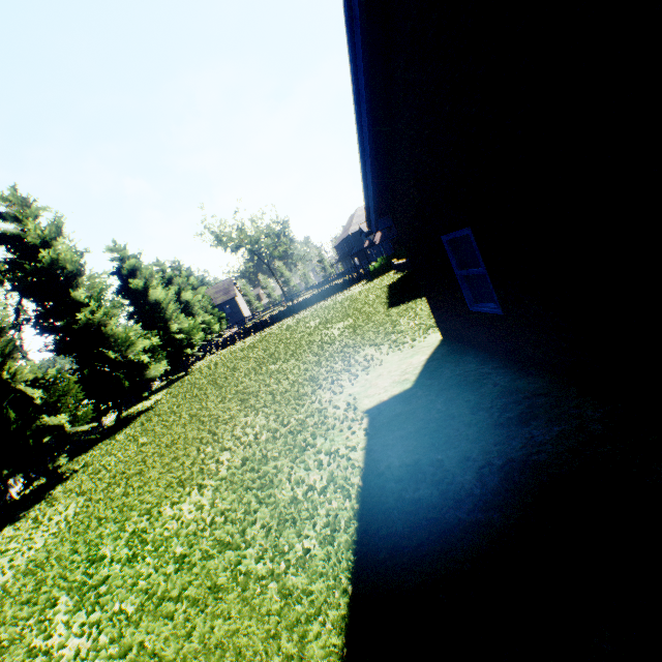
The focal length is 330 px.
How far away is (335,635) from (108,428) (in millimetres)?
21502

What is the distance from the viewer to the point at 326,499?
457cm

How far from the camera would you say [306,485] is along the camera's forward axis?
16.8ft

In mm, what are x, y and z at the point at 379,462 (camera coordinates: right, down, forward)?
(706, 1936, 4859)

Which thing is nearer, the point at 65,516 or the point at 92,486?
the point at 65,516

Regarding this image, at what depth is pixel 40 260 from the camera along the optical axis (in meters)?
17.8

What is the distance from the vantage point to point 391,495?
412 centimetres

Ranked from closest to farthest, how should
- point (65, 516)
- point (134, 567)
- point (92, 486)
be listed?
point (134, 567), point (65, 516), point (92, 486)

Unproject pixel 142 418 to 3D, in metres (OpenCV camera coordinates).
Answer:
(-9.62, 4.45, 16.86)

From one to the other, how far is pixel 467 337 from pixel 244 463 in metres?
5.50

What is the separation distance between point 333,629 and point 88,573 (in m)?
5.09

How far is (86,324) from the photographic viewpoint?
17.7 m

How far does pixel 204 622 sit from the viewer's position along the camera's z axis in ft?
11.6

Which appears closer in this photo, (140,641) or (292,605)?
(292,605)

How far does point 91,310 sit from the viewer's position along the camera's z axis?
59.9 ft

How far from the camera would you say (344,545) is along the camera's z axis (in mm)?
3623

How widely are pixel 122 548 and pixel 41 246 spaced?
18419 millimetres

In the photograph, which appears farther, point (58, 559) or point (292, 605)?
point (58, 559)

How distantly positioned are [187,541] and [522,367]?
20.1 feet

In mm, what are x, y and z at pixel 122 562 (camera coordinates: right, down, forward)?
(-3353, 3719, 5324)

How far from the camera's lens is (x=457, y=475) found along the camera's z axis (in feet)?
13.0

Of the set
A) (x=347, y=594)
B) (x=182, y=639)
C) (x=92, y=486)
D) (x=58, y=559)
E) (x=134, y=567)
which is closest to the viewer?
(x=347, y=594)

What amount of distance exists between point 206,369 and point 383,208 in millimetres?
20677
